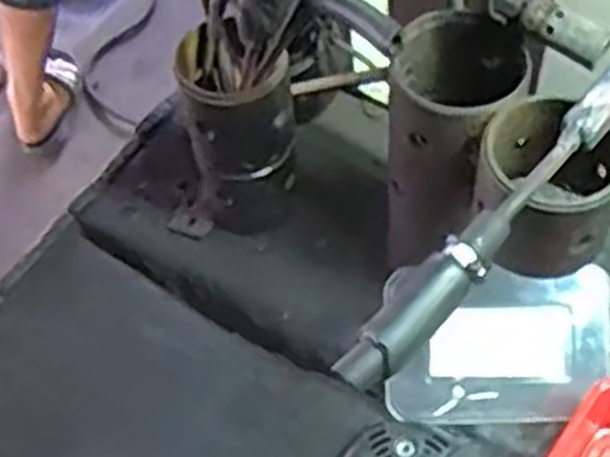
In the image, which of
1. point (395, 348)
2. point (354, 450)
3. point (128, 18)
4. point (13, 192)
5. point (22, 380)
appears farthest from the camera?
point (128, 18)

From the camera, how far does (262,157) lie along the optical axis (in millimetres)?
729

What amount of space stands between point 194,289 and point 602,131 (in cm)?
39.7

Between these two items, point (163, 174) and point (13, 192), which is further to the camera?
point (13, 192)

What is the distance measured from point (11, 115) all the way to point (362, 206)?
1.355 m

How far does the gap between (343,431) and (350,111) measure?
0.311 metres

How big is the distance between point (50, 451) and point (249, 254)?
225 mm

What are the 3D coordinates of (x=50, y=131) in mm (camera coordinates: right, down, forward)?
(-512, -194, 1987)

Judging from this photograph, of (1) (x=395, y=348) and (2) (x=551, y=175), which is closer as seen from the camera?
(1) (x=395, y=348)

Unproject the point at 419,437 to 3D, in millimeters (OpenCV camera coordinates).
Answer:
(83, 153, 678)

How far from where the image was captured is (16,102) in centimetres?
196.6

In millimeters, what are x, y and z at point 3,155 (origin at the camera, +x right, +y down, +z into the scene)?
(-607, -145, 1995)

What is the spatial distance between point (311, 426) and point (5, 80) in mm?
1517

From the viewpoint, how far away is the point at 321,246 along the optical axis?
2.640 ft

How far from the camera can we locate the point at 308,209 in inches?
32.29

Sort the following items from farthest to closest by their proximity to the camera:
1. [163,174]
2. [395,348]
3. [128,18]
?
[128,18], [163,174], [395,348]

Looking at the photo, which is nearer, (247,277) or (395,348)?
(395,348)

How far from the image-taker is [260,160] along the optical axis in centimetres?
73.2

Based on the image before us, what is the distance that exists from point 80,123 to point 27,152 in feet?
0.416

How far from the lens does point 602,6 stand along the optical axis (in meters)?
0.857

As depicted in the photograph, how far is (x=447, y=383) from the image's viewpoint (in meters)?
0.703

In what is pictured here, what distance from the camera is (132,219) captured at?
82.3 centimetres

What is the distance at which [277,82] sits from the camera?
685 mm
